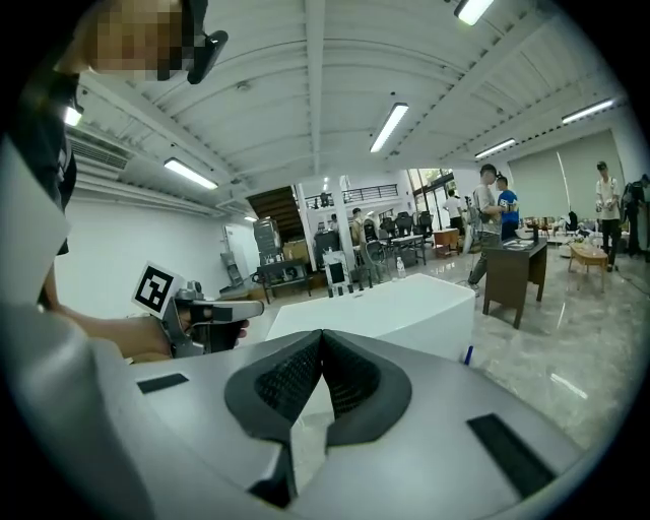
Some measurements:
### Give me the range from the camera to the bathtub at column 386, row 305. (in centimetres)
106.7

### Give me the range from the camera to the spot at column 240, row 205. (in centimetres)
439.7

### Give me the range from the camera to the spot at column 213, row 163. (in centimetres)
192.7

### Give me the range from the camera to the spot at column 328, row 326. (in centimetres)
95.3

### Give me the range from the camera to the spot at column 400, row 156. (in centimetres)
348.4

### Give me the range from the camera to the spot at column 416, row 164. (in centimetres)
353.5

